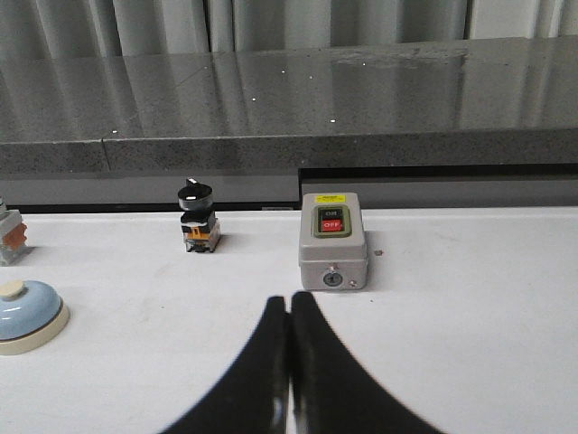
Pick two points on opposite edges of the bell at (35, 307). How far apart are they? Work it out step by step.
Actual size ~ 5.5 cm
Opposite edges: (35, 280), (35, 348)
Apparent size = 348 - 280 = 68 px
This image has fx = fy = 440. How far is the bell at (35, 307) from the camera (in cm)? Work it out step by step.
Distance from the camera = focal length * actual size / apparent size = 440 * 5.5 / 68 = 35.6 cm
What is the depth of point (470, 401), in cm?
29.1
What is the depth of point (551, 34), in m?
0.962
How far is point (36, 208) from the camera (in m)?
0.575
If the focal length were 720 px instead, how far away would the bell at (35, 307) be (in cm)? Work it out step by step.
Distance from the camera = focal length * actual size / apparent size = 720 * 5.5 / 68 = 58.2 cm
